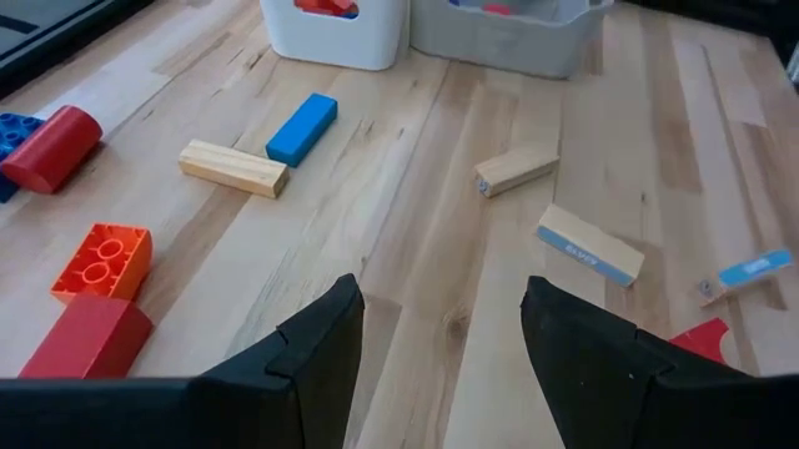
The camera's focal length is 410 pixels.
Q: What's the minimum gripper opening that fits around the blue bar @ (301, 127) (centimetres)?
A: 2.8 centimetres
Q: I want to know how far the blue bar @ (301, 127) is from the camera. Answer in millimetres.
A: 324 millimetres
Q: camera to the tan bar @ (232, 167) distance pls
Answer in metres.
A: 0.292 metres
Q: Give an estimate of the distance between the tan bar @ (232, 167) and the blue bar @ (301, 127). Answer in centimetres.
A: 6.4 centimetres
